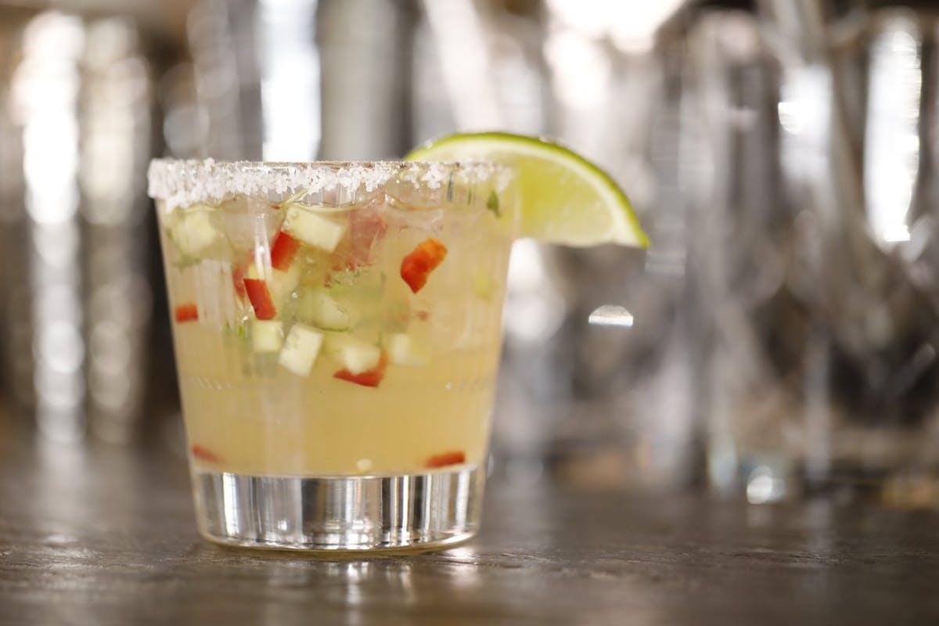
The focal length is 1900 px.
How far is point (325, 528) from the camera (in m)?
0.426
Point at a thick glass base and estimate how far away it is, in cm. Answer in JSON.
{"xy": [339, 509], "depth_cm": 42.6}
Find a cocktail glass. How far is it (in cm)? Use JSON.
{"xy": [335, 345], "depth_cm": 42.5}
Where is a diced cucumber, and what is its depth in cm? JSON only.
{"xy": [313, 228], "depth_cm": 42.1}
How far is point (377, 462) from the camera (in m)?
0.428
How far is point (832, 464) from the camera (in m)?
0.542
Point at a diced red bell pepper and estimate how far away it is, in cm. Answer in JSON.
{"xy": [360, 239], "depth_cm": 42.2}
